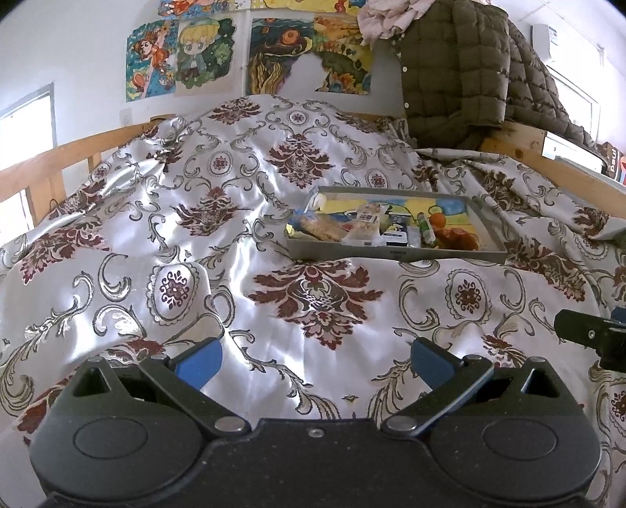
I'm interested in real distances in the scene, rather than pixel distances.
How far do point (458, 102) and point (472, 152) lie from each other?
21.1cm

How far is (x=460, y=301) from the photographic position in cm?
35.0

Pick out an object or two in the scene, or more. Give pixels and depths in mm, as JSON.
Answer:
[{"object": "reddish wrapper", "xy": [456, 239], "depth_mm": 430}, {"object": "small green tube", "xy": [425, 231], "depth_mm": 444}, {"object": "dark box", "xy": [395, 237], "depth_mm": 436}, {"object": "patterned bedspread", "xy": [219, 250], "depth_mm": 419}]

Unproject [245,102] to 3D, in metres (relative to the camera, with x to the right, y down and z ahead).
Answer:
(-0.228, -0.541, 0.819)

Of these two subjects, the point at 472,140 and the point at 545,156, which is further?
the point at 472,140

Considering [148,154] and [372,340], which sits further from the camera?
[148,154]

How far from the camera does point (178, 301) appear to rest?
0.305 m

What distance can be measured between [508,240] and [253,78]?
1.111m

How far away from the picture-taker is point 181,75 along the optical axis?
0.944 metres

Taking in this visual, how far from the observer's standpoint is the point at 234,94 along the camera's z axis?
1034mm

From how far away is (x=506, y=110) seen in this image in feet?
2.113

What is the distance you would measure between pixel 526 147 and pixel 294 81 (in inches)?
36.37

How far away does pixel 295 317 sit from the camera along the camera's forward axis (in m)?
0.325

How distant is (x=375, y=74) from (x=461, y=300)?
3.739ft

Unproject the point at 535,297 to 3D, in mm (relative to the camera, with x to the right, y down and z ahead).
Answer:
(309, 40, 327)

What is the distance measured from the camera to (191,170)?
638 millimetres

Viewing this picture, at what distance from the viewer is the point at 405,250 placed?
0.416 m

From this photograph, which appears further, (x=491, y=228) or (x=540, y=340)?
(x=491, y=228)
